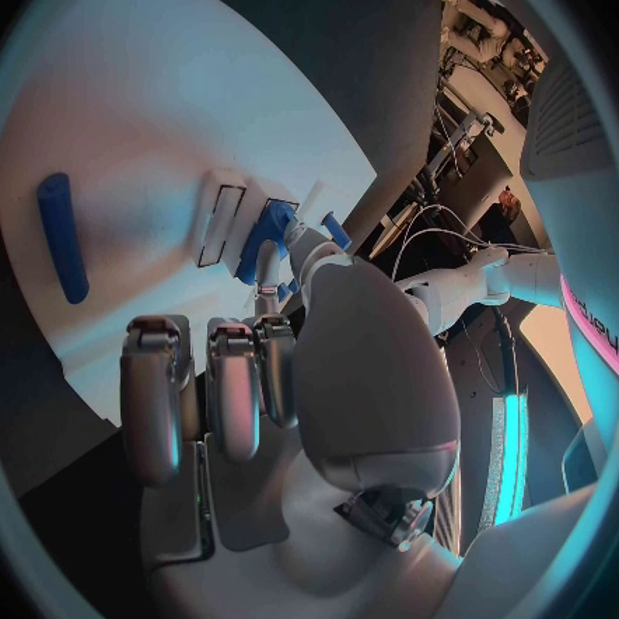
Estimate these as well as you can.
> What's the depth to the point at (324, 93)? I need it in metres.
It's 0.096 m away.
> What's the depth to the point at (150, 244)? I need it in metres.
It's 0.083 m away.
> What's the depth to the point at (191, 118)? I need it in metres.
It's 0.056 m away.
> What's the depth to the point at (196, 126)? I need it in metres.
It's 0.061 m away.
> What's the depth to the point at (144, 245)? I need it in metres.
It's 0.080 m away.
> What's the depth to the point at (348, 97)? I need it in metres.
It's 0.112 m away.
